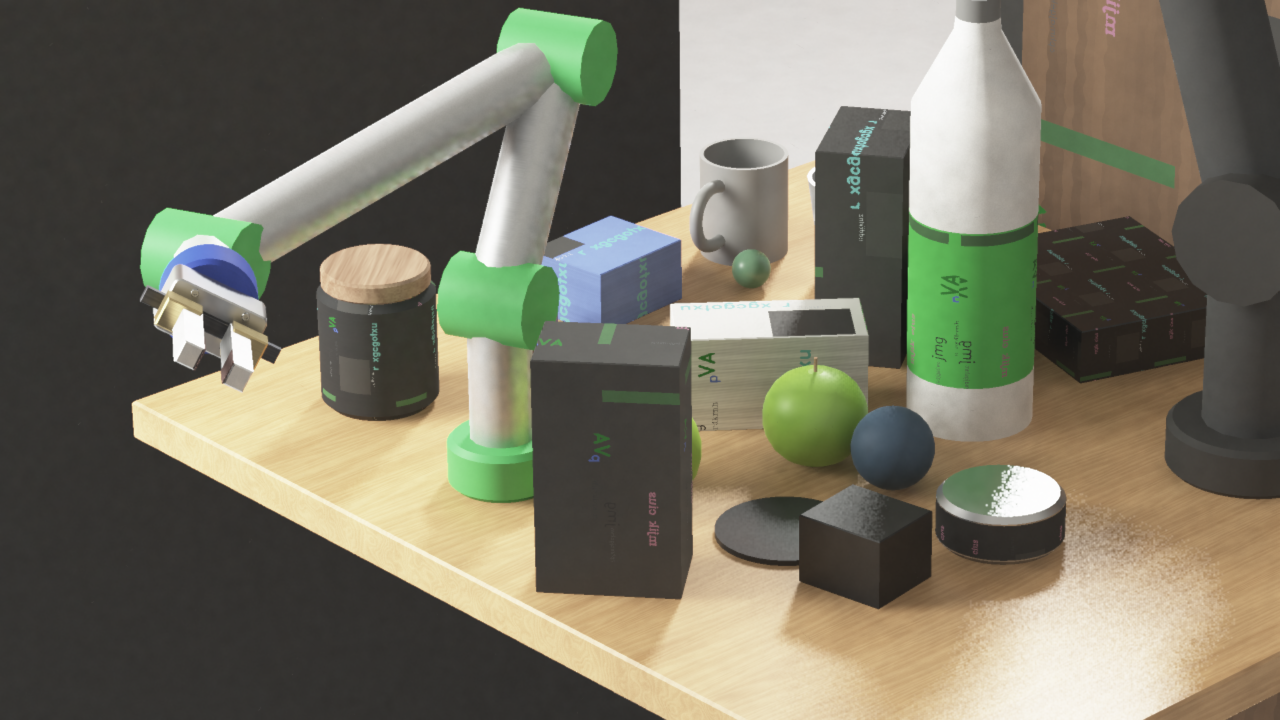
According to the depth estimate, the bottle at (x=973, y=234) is 2.82 metres from the camera.
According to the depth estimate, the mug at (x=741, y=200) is 3.15 metres from the camera.
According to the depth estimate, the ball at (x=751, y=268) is 3.11 metres from the camera.
